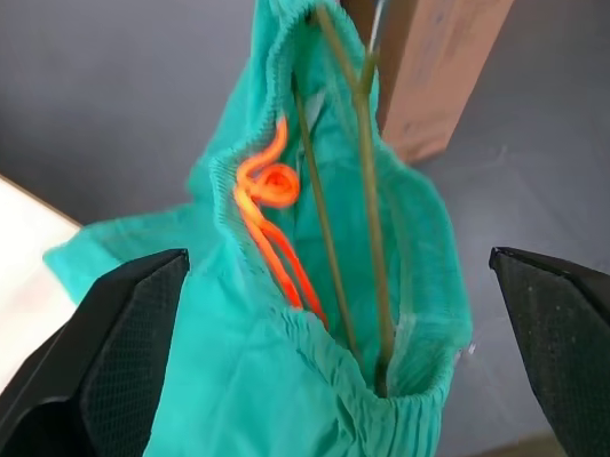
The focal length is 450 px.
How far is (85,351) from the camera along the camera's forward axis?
0.064m

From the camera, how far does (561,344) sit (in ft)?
0.272

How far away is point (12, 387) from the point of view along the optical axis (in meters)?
0.060

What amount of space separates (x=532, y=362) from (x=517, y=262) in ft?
0.068

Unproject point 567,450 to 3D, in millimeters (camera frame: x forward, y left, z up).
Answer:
(78, -45, -38)

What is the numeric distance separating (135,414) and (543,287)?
0.076m

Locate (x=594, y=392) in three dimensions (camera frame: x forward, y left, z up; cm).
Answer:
(7.4, -4.7, -2.7)

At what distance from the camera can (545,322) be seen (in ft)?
0.286

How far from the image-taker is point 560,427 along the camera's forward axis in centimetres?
8.0

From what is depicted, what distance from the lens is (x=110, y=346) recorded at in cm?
6.5

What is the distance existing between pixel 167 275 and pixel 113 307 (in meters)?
0.021

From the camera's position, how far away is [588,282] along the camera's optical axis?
8.0cm

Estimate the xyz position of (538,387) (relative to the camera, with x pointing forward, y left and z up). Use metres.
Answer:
(0.089, -0.045, -0.031)

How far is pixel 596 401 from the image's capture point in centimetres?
7.4

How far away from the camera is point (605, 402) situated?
0.236 ft
